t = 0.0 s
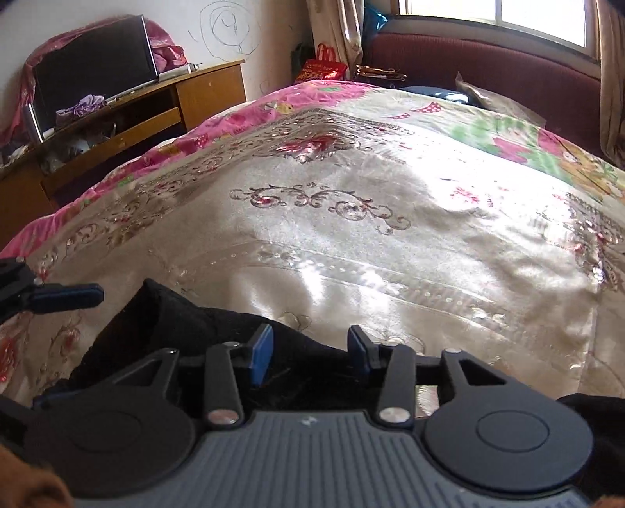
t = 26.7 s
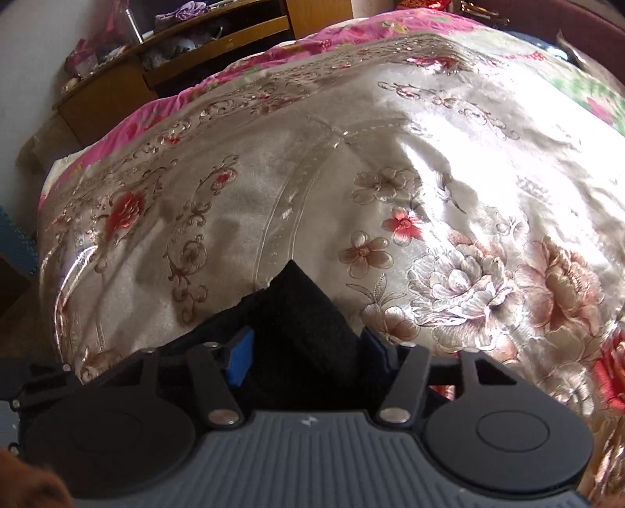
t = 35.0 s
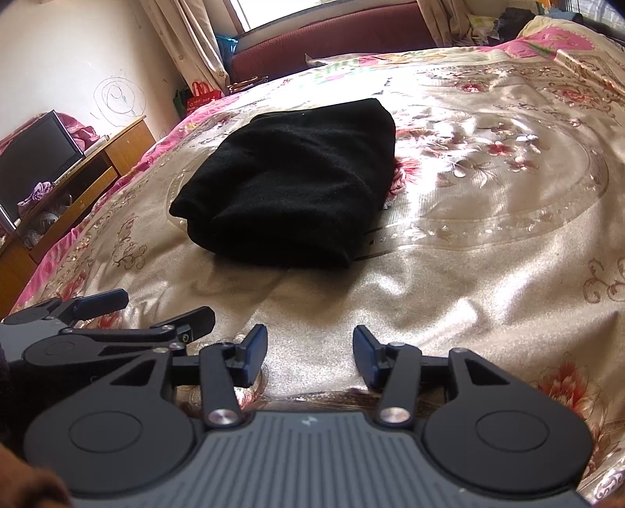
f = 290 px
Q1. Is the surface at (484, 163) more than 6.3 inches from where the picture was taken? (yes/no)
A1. Yes.

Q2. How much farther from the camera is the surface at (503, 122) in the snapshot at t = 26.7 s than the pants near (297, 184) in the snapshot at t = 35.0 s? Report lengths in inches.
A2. 2.0

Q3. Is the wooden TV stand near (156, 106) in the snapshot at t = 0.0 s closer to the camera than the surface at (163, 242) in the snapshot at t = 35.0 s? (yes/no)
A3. No.

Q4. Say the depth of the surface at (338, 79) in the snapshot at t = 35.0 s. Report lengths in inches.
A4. 29.8

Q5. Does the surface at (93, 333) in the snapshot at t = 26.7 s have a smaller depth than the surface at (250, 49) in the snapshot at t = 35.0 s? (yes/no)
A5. Yes.

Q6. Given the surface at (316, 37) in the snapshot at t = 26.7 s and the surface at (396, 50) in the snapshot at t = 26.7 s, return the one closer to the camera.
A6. surface at (396, 50) in the snapshot at t = 26.7 s

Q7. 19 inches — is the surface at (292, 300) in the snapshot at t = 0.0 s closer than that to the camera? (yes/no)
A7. Yes.

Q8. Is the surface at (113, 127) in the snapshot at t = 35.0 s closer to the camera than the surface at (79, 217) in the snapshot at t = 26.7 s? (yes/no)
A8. No.

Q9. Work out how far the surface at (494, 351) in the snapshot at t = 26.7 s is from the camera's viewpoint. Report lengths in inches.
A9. 7.0

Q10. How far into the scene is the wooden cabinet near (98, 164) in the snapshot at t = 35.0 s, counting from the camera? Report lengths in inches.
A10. 45.2

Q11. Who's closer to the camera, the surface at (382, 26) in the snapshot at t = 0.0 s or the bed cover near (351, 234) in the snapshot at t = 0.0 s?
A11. bed cover near (351, 234) in the snapshot at t = 0.0 s

